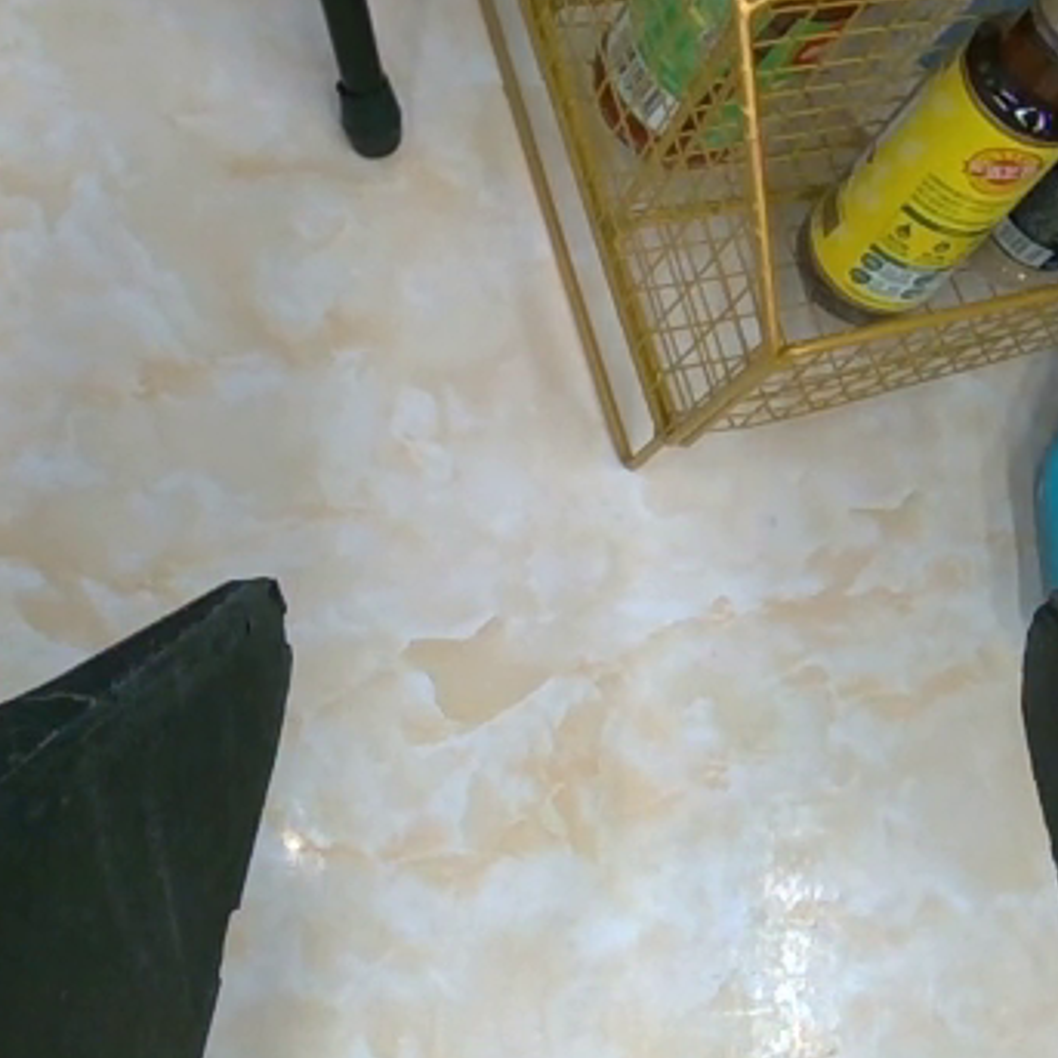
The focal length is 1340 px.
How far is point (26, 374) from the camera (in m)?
0.374
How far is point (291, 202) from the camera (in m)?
0.410
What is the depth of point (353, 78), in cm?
39.4
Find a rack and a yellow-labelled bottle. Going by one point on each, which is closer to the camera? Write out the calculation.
Rack: at (652, 226), depth ≈ 43.6 cm
Yellow-labelled bottle: at (988, 124), depth ≈ 32.0 cm
Depths: 32.0 < 43.6
Answer: yellow-labelled bottle
